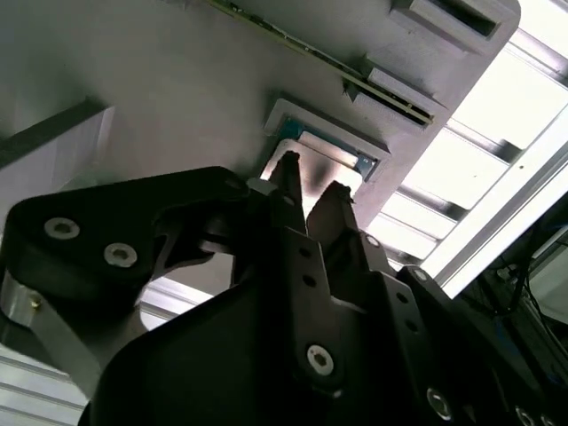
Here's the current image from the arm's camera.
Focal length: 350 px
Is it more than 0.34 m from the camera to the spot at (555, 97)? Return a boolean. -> false
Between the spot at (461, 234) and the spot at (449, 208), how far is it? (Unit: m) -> About 0.020 m.
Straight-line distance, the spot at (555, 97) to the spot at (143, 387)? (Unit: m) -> Around 0.197 m.
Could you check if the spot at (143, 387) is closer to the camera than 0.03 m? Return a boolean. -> false
